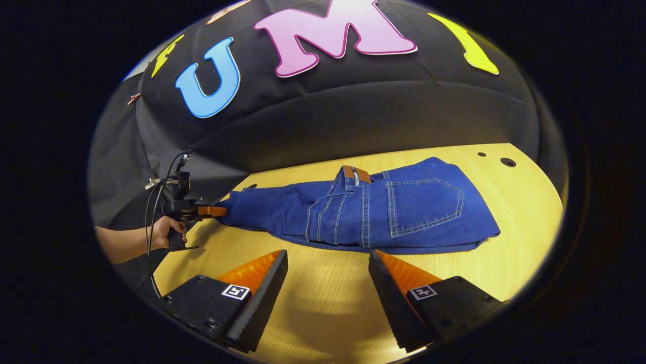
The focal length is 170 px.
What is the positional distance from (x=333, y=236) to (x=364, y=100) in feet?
1.106

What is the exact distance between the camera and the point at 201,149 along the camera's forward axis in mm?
520

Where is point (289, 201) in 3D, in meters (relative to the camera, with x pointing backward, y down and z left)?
(-0.343, 0.038, 0.073)

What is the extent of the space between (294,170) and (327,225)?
32.0 centimetres

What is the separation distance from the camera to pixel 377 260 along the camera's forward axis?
0.120m

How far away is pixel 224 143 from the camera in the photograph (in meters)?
0.487

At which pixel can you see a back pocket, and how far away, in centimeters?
[424,206], 19.8 centimeters

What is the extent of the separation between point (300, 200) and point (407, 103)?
35.7 centimetres

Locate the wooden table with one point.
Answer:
[515,212]

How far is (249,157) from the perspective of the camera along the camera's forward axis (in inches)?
20.76

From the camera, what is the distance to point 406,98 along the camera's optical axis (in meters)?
0.293

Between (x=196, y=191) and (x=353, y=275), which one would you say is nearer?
(x=353, y=275)

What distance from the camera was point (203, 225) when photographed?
1.342ft

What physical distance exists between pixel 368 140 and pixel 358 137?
0.095ft

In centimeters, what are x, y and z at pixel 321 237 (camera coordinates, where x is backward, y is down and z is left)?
(-24.1, 9.1, 0.3)

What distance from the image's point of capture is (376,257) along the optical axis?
4.93 inches

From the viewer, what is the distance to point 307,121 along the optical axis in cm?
39.4

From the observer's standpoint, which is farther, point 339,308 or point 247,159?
point 247,159

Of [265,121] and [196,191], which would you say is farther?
[196,191]
